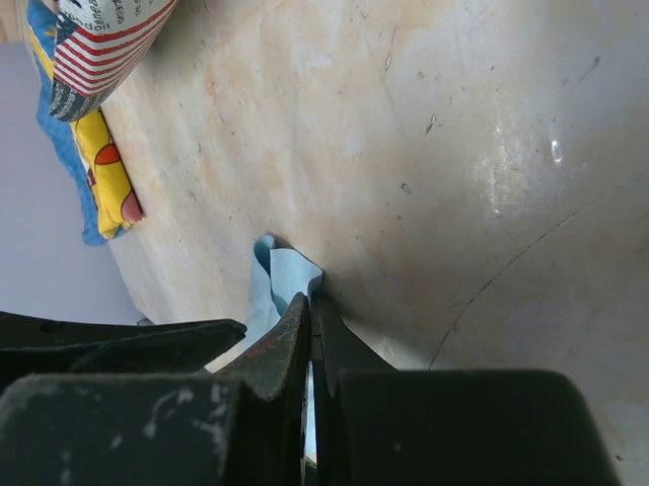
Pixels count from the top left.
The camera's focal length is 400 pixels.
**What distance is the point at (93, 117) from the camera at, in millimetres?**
The point at (93, 117) has a depth from the camera of 335 mm.

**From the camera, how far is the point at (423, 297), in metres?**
From the lens, the point at (423, 297) is about 0.108 m away.

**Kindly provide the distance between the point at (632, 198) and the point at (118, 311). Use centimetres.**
The point at (632, 198) and the point at (118, 311) are 79.0 cm apart.

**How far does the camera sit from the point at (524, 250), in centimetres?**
The camera sees the point at (524, 250) at a depth of 7.9 cm.

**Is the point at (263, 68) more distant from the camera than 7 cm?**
Yes

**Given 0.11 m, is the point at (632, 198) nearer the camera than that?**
Yes

